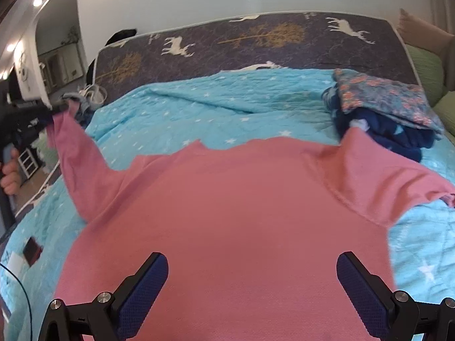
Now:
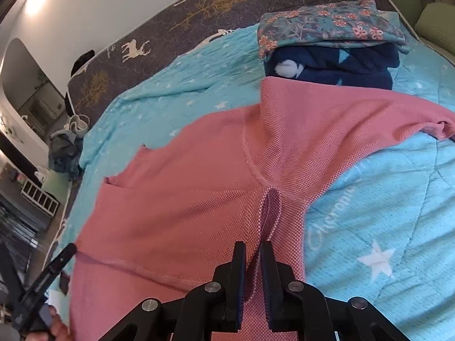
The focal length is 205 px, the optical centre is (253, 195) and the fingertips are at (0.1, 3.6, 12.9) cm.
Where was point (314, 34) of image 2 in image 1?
[388, 107]
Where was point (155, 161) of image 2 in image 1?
[214, 159]
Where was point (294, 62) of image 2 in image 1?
[366, 123]
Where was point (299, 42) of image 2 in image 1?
[376, 109]
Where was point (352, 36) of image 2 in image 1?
[411, 118]
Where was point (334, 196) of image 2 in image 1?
[397, 228]
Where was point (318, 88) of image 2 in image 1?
[381, 149]
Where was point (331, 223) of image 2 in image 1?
[399, 245]
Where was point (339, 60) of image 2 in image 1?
[395, 132]
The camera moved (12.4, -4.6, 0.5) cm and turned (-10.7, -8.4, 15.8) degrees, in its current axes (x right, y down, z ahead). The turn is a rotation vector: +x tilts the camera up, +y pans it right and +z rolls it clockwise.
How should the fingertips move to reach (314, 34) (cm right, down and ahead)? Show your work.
Same point in image 1: (388, 107)
Lens distortion: too large to triangulate
Depth: about 18.4 cm
Right of the camera: about 7.4 cm
Down from the camera: about -19.7 cm
Offset = (right, down, depth) - fingertips = (7.4, -19.7, 18.4) - (0.1, 3.6, 12.9) = (7.3, -23.3, 5.5) cm
Would the fingertips close on that exact spot? no
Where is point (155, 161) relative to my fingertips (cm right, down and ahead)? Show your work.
Same point in image 1: (214, 159)
Lens distortion: too large to triangulate
Depth: about 28.3 cm
Right of the camera: about -14.8 cm
Down from the camera: about -5.2 cm
Offset = (right, down, depth) - fingertips = (-14.8, -5.2, 28.3) - (0.1, 3.6, 12.9) = (-14.9, -8.8, 15.4) cm
Would the fingertips close on that exact spot? no
